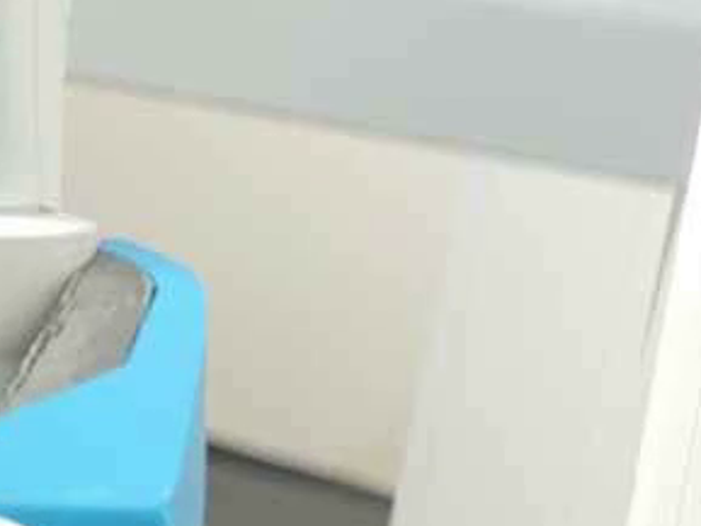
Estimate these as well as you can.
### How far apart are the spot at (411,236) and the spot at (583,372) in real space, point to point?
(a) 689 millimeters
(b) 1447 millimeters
(a)

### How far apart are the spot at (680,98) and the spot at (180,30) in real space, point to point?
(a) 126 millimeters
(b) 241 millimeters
(a)

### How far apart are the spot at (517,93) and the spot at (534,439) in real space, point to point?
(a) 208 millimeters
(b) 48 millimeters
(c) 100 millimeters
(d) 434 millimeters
(a)

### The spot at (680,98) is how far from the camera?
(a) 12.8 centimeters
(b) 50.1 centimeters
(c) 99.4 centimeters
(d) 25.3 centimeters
(d)

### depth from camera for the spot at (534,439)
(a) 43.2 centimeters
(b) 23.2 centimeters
(a)

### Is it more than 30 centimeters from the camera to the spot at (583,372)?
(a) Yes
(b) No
(a)

